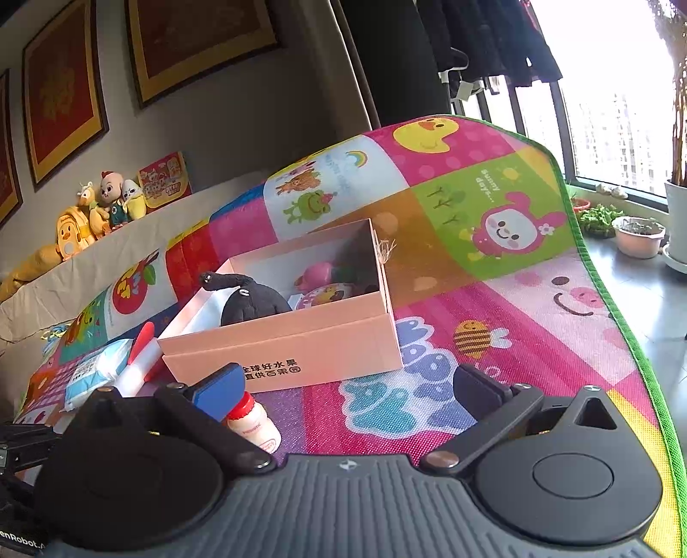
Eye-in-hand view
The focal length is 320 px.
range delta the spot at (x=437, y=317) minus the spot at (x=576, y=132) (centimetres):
-148
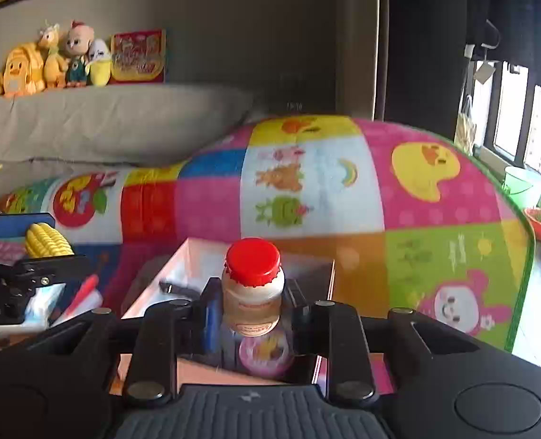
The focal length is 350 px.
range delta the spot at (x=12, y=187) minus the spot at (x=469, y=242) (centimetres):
55
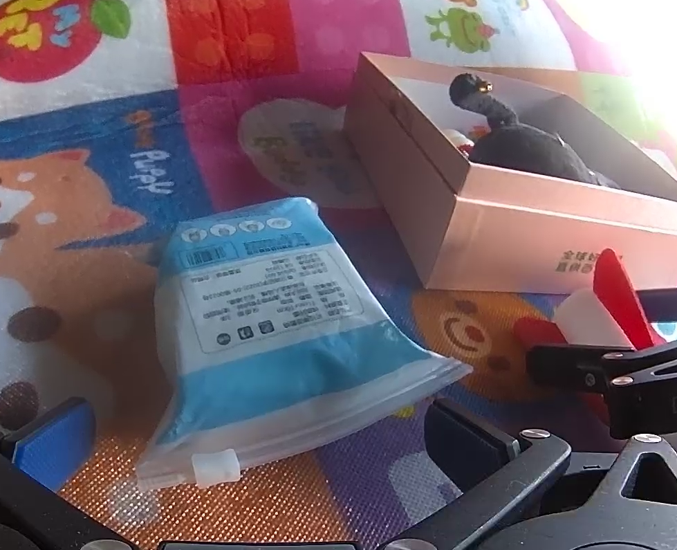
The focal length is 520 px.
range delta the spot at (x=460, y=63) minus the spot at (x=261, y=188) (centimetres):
12
